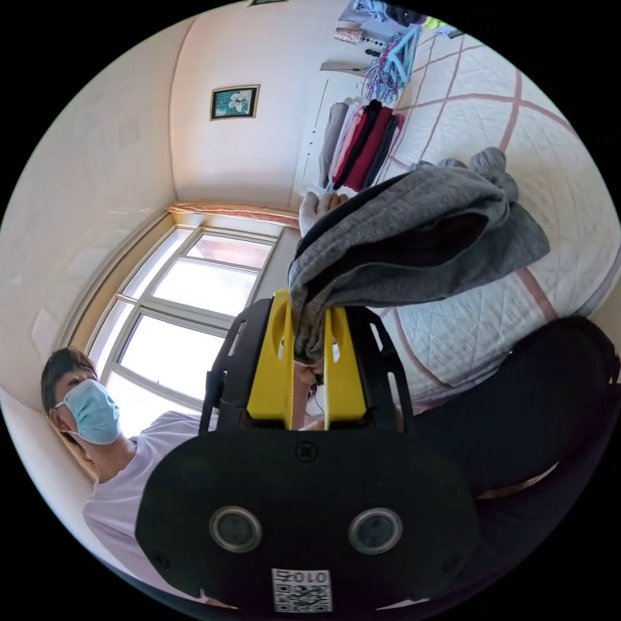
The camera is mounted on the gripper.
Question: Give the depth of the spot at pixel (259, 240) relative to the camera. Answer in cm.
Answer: Approximately 230.8cm.

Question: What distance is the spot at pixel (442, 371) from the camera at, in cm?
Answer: Approximately 23.0cm.

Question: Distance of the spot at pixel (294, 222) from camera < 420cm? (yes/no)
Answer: Yes.

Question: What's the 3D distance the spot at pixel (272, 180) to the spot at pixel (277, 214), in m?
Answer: Approximately 0.462m.

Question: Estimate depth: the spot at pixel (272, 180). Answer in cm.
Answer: Approximately 188.8cm.

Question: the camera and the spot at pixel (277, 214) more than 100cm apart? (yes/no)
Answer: Yes.

